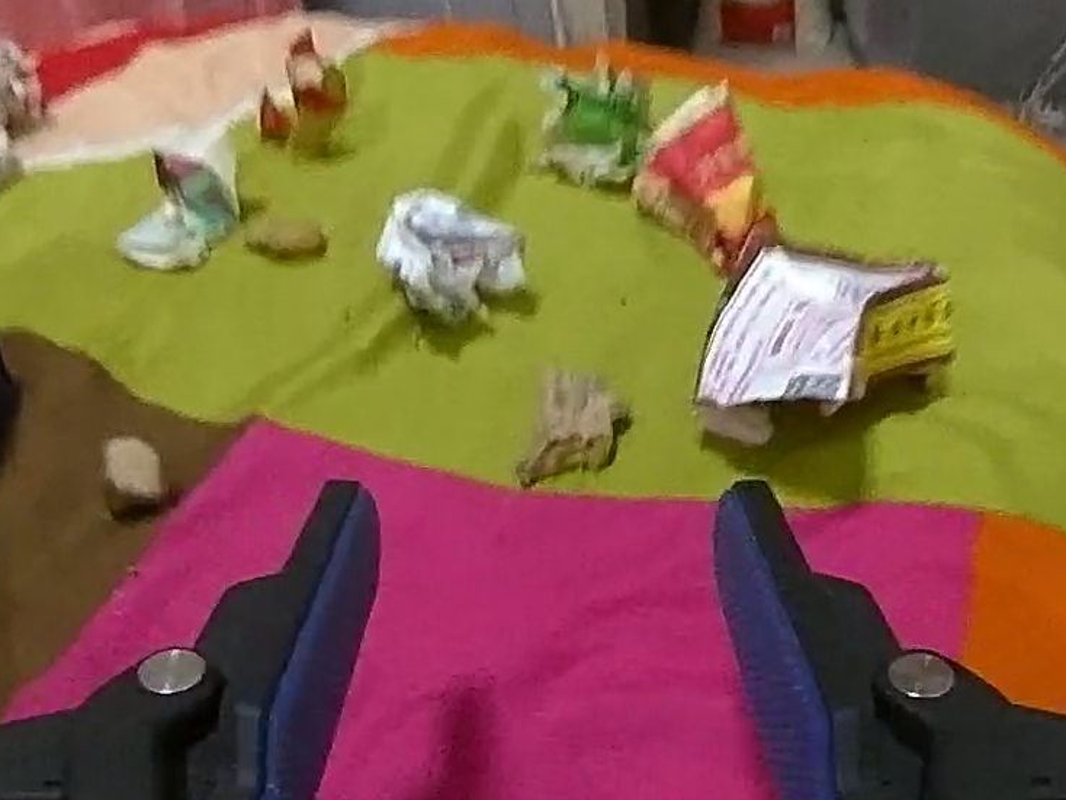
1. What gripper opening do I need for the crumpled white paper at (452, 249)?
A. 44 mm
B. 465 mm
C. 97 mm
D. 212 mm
A. 44 mm
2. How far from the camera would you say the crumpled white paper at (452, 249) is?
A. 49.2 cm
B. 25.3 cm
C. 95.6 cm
B. 25.3 cm
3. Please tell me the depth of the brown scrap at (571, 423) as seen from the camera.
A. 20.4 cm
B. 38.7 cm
A. 20.4 cm
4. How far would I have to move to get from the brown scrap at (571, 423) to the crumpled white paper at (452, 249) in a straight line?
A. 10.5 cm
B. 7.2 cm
B. 7.2 cm
